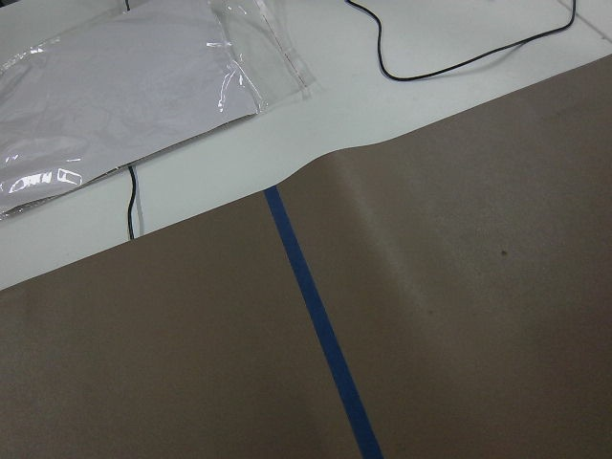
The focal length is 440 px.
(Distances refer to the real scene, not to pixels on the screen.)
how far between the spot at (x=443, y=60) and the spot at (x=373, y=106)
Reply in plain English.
That's roughly 10.5 centimeters.
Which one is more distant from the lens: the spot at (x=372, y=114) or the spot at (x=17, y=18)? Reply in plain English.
Farther: the spot at (x=17, y=18)
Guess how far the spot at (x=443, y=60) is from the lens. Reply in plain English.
It's 52.2 centimeters away.
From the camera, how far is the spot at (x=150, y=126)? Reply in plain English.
Somewhere near 54.2 centimeters.
